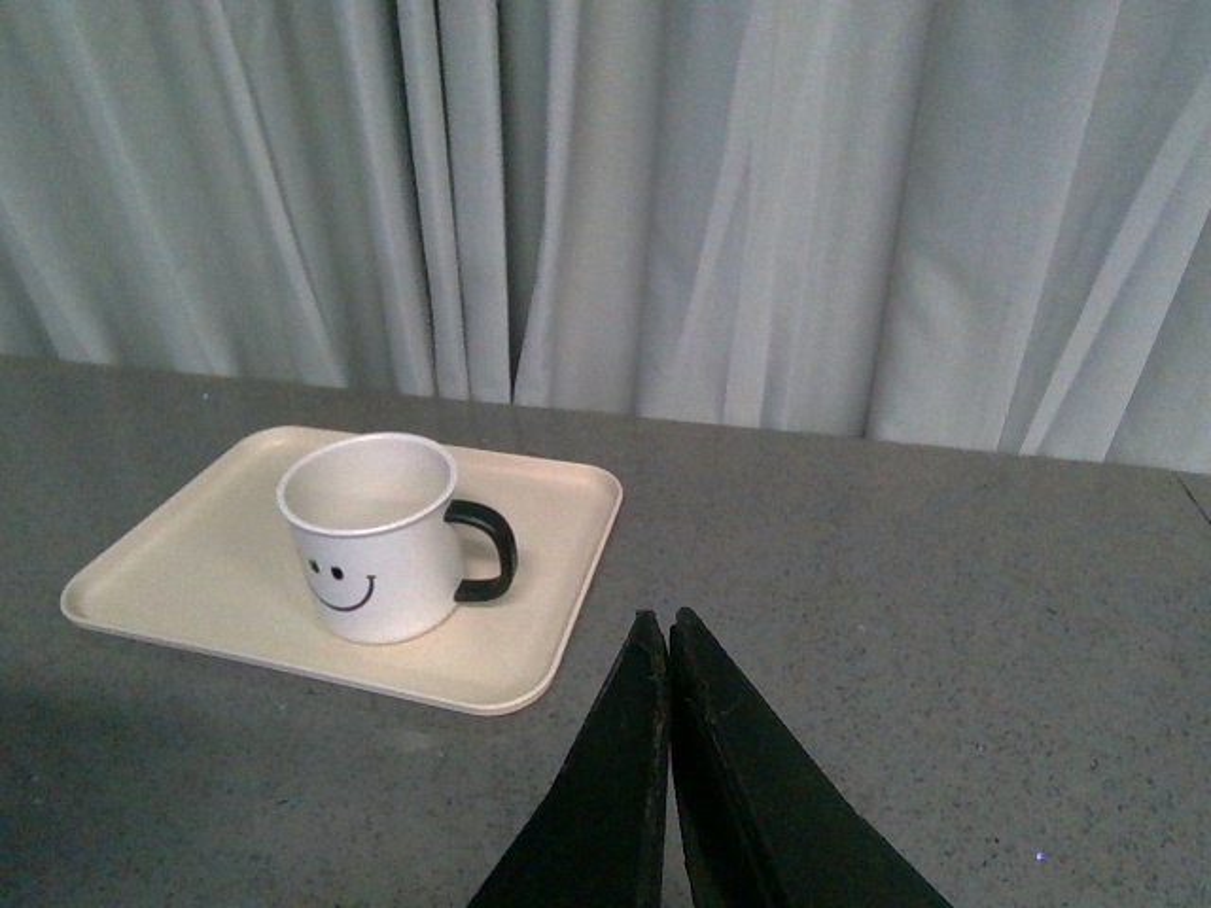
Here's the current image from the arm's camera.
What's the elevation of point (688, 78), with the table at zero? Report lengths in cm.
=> 26.8 centimetres.
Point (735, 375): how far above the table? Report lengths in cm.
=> 5.3 centimetres.
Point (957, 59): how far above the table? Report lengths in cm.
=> 28.1 centimetres.
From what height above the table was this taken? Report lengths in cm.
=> 31.4 centimetres.
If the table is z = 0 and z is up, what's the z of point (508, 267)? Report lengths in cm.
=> 12.4 centimetres.
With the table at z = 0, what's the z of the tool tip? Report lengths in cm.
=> 24.2 centimetres.
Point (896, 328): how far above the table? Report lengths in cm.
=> 9.9 centimetres.
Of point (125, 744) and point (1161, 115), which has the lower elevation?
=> Point (125, 744).
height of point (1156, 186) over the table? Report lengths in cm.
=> 21.7 centimetres.
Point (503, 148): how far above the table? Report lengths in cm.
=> 21.6 centimetres.
